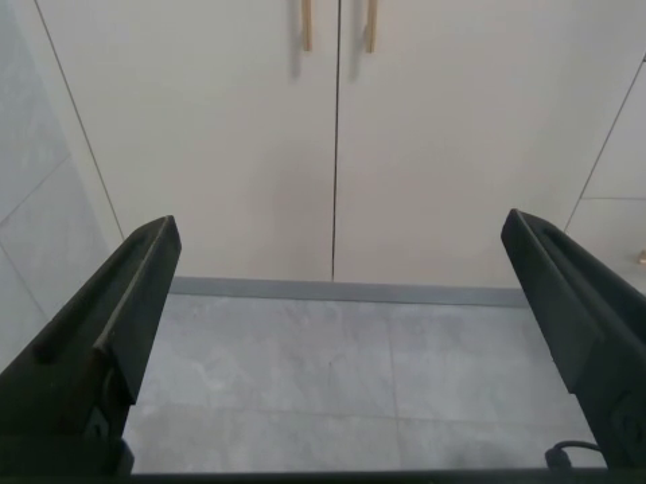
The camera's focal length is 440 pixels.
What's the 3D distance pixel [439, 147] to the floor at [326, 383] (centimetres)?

49.5

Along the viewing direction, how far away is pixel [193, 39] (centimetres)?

59.9

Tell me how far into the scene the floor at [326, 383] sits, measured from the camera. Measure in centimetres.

86.2

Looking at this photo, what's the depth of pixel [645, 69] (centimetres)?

60.8

